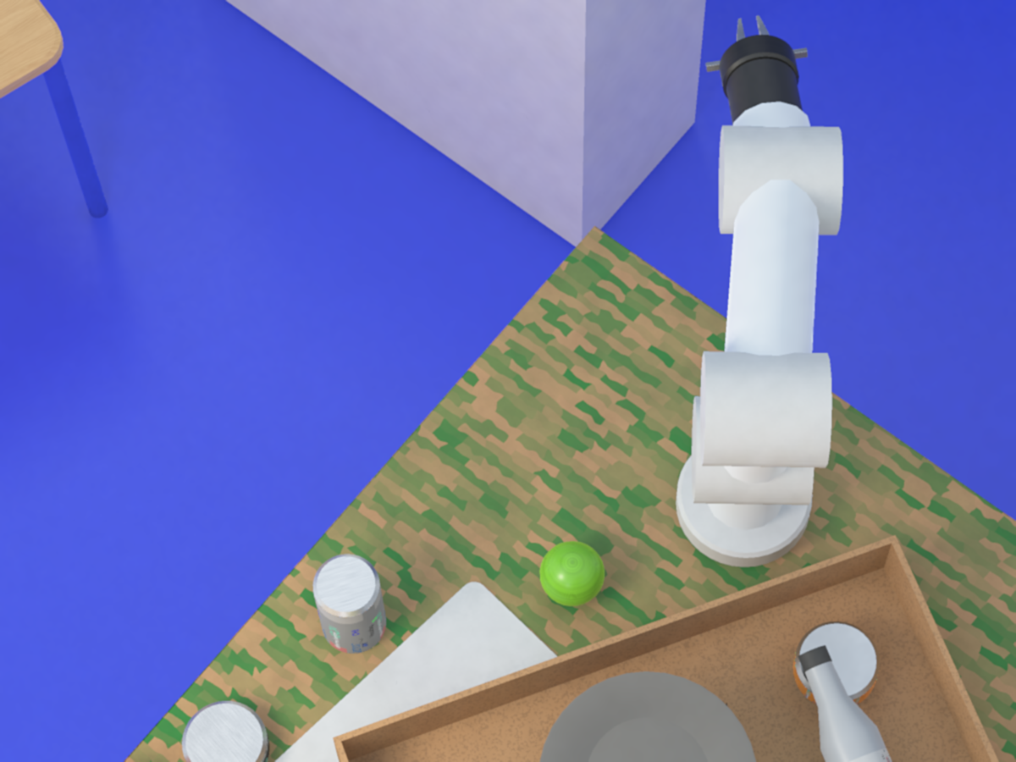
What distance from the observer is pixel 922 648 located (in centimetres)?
283.5

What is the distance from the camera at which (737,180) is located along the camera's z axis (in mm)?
2713

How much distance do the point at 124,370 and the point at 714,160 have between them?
2.942 feet

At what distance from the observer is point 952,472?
3828 millimetres

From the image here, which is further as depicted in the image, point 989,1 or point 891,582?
point 989,1

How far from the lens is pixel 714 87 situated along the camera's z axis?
4.079 metres

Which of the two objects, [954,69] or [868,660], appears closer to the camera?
[868,660]

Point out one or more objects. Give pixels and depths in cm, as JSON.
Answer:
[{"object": "can", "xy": [350, 604], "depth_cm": 274.8}]

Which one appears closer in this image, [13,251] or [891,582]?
[891,582]

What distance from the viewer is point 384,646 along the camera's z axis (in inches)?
112.52

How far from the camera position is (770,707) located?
111.02 inches

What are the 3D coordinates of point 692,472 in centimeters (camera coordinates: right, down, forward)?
(18.6, 9.3, 281.7)

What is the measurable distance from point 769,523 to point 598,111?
941 mm

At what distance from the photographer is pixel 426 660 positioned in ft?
9.347

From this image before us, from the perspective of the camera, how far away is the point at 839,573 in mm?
2841

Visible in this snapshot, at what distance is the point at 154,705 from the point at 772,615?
1145mm

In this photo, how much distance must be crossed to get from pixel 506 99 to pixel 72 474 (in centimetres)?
79.1

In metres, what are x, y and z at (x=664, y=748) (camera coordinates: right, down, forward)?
(0.152, 0.358, 2.721)
